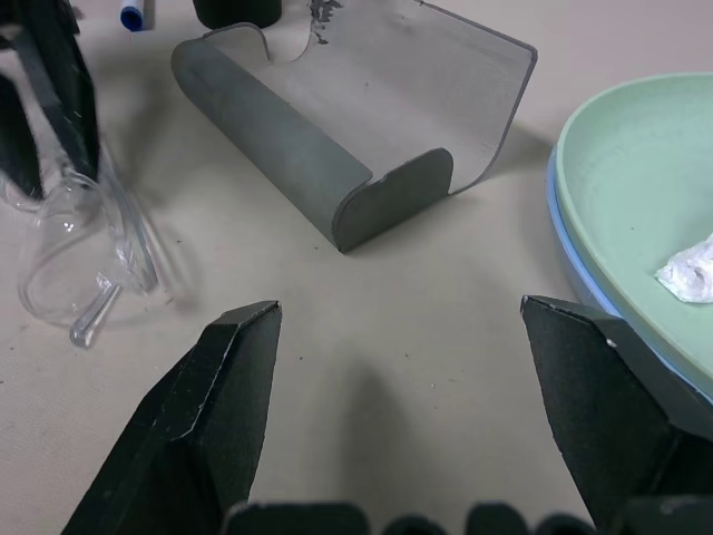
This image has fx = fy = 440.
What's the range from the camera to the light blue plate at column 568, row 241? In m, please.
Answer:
0.127
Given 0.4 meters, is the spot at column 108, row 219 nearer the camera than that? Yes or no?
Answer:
yes
